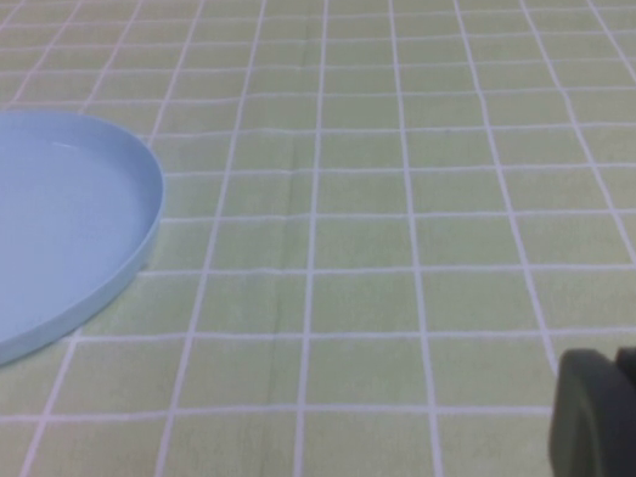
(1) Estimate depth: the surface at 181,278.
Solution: roughly 0.314 m
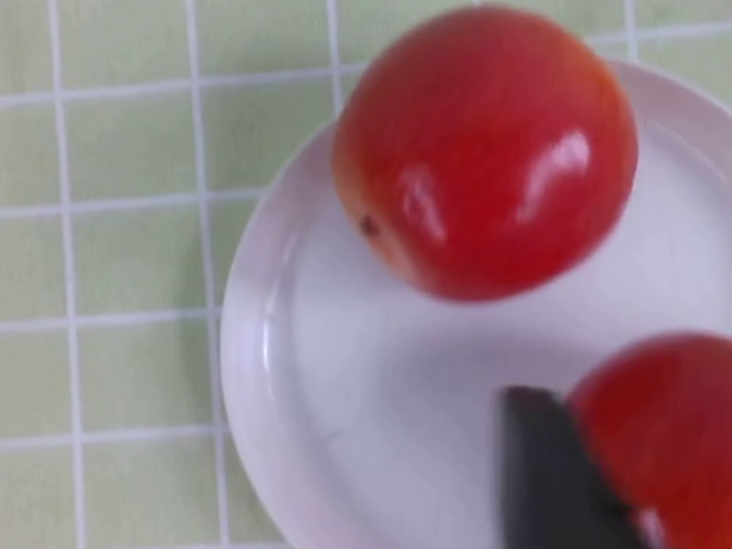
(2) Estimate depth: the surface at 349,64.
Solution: roughly 0.309 m
